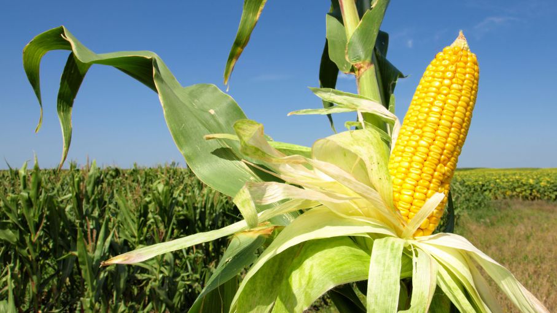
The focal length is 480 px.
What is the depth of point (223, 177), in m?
0.447
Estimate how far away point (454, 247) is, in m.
0.371
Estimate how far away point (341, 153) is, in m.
0.393
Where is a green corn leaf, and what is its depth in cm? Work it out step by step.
Pixel: (174, 102)
Opposite edges: (34, 38), (261, 180)
Apparent span = sqrt((261 - 34)^2 + (180 - 38)^2) = 268 px
True span: about 25.0 cm
Distance = focal length * true span / apparent span = 480 * 25.0 / 268 = 44.8 cm
